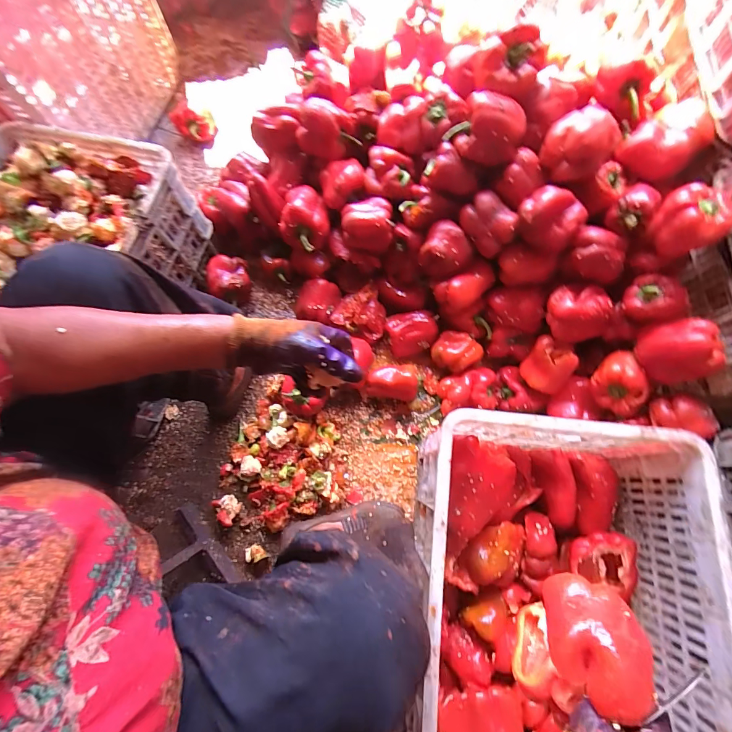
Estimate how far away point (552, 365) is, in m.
0.660
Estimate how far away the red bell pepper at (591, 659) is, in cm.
33.3
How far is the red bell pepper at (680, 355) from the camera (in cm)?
57.9
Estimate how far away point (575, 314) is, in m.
0.628
